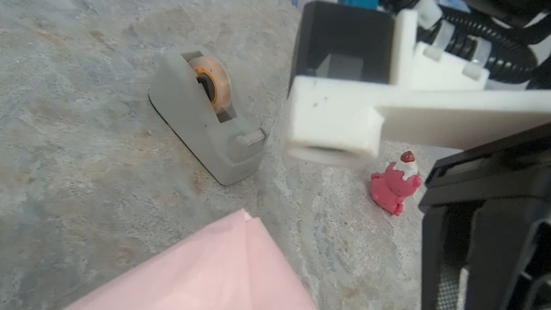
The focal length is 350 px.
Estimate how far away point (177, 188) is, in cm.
28.4
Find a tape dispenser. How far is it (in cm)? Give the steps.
Pixel: (210, 122)
Edges: (180, 139), (232, 93)
Span in the image = √((232 - 180)² + (139 - 93)²) = 69 px
True span ≈ 6.0 cm
Distance from the camera = focal length × true span / span in the image = 350 × 6.0 / 69 = 30.4 cm
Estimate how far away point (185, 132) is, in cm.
30.9
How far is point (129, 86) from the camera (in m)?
0.326
